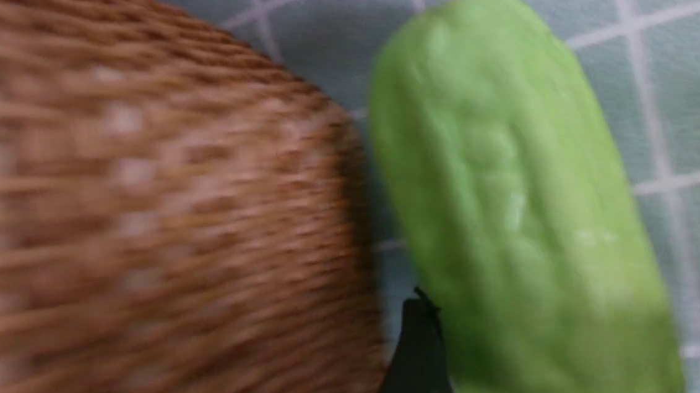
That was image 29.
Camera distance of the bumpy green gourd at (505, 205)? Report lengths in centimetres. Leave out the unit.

10.5

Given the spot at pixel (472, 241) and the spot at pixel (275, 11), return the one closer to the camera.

spot at pixel (472, 241)

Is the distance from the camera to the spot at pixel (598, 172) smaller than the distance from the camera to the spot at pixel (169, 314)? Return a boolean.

False

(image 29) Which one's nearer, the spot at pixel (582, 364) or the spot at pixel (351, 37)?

spot at pixel (582, 364)

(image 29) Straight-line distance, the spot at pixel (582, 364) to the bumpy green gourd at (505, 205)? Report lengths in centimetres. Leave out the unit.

3.2

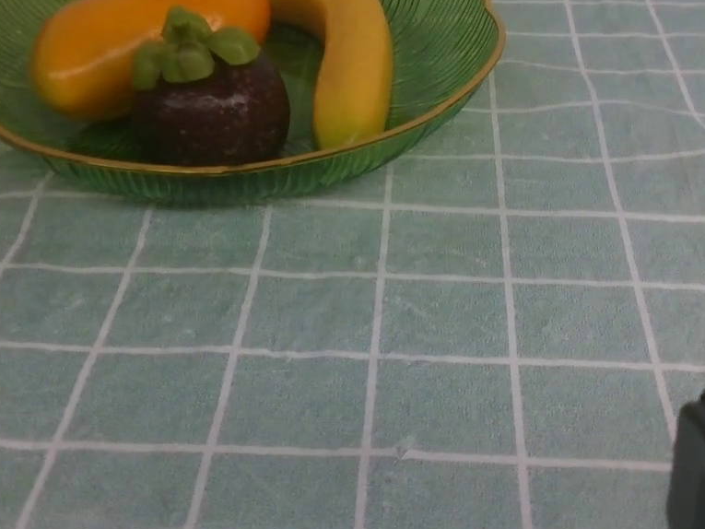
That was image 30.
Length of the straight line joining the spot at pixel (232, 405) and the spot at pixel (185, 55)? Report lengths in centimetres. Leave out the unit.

13.7

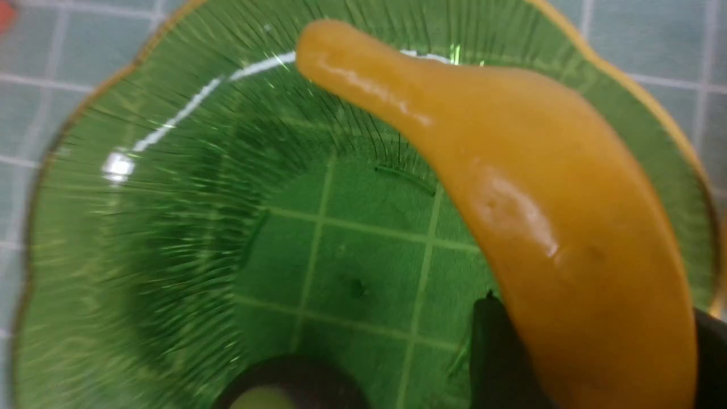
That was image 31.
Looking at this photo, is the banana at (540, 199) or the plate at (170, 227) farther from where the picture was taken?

plate

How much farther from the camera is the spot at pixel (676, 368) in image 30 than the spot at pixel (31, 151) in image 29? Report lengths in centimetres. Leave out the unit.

20.4

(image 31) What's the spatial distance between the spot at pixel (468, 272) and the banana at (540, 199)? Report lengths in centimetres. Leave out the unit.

15.1

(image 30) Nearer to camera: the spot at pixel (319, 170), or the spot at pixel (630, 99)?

spot at pixel (319, 170)

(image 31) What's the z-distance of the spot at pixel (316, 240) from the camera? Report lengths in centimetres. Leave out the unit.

23.5

